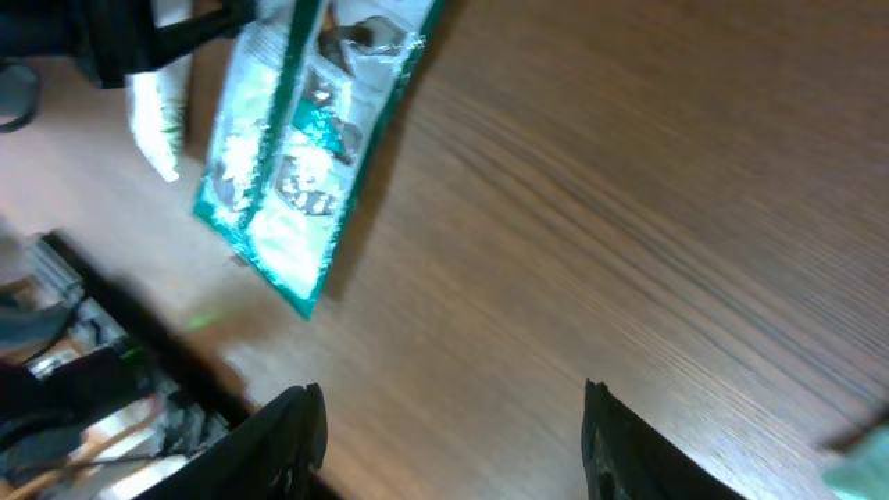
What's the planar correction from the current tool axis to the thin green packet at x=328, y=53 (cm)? left by 6.6 cm and up by 6.6 cm
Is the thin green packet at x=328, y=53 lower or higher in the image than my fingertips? higher
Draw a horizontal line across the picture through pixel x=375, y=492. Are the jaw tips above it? yes
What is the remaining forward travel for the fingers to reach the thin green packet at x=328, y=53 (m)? about 0.209 m
